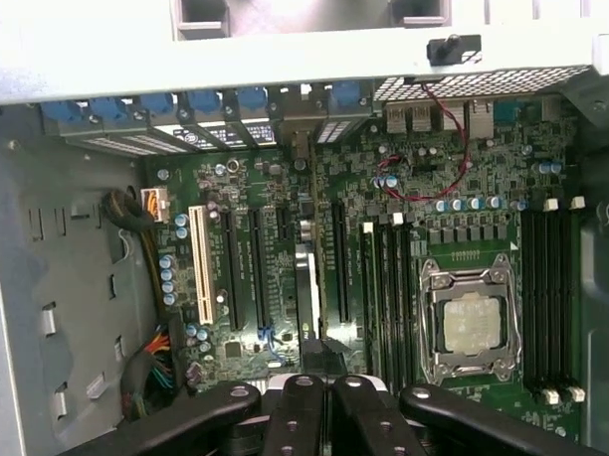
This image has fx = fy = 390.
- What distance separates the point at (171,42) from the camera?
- Approx. 0.134 m
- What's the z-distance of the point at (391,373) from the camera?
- Approx. 0.301 m
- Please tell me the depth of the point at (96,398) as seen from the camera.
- Approx. 0.205 m
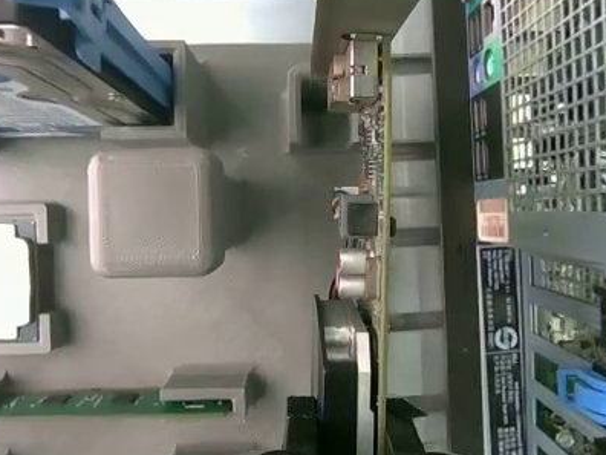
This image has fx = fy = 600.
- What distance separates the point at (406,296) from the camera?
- Approx. 0.285 m
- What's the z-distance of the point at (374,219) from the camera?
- Approx. 0.144 m
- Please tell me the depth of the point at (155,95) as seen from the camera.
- Approx. 0.222 m
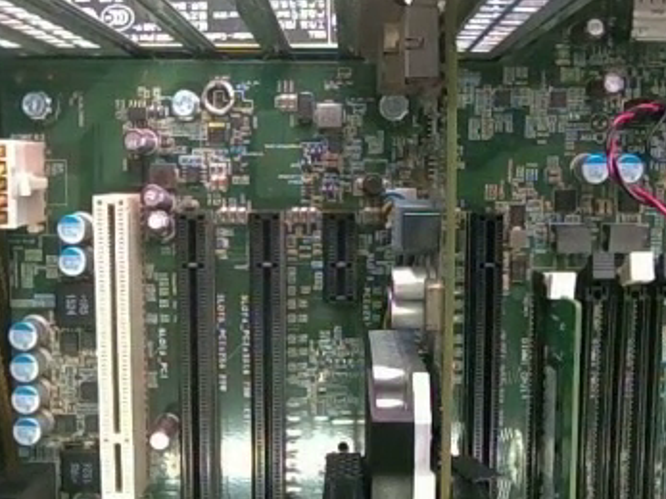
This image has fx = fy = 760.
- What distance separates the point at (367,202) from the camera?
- Approx. 0.215 m
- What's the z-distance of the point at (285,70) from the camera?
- Approx. 0.213 m
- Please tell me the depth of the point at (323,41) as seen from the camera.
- Approx. 0.197 m
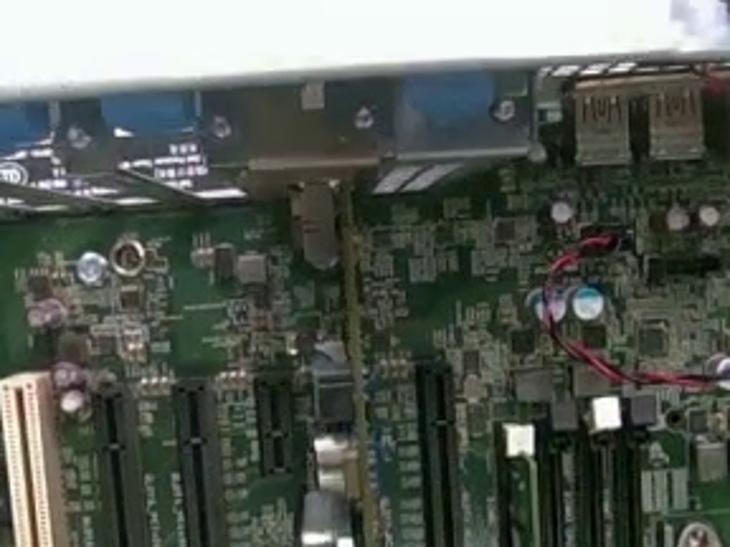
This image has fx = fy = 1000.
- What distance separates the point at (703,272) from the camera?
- Approx. 0.252 m
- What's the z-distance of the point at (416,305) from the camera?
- Approx. 0.256 m
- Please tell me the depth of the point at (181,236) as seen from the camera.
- Approx. 0.254 m
